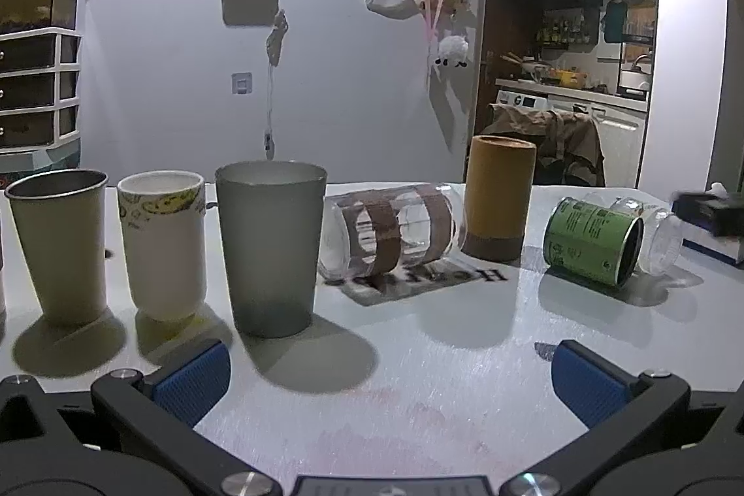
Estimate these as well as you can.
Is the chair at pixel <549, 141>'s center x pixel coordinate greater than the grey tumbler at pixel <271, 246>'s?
Yes.
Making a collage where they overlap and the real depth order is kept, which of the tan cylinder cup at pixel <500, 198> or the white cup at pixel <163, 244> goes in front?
The white cup.
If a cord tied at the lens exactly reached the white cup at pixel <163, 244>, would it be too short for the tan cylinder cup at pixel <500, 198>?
Yes.
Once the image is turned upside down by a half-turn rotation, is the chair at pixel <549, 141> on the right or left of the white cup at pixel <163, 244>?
Left.
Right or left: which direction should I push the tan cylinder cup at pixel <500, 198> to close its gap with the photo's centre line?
Left.
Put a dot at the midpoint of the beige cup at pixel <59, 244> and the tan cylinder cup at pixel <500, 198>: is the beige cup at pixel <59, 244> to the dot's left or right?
Left.
